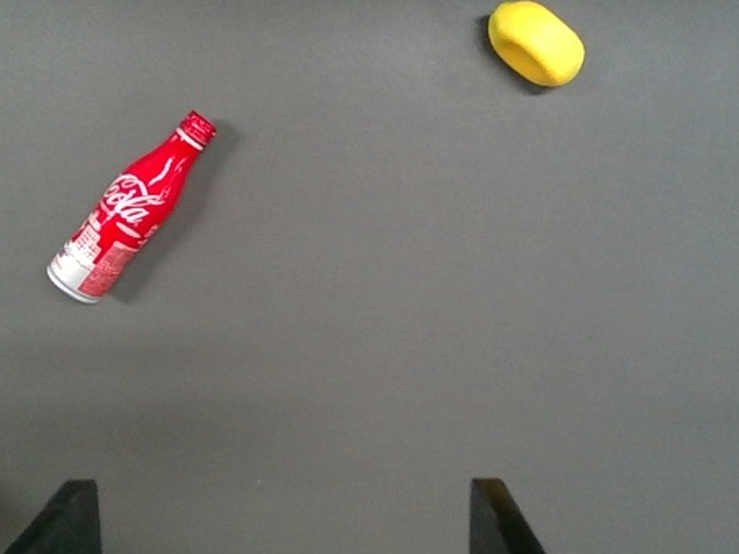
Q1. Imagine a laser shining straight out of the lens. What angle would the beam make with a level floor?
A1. around 79 degrees

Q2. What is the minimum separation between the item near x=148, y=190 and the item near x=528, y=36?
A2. around 238 millimeters

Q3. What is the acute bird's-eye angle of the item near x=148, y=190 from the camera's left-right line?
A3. around 49 degrees

